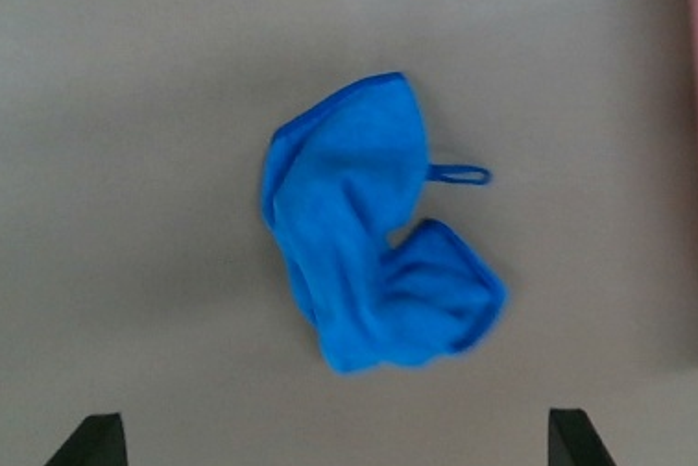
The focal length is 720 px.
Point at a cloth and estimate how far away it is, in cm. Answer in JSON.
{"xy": [349, 169], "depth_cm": 36.4}
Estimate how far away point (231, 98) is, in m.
0.411
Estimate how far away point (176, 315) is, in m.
0.443
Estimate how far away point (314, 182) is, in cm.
36.0
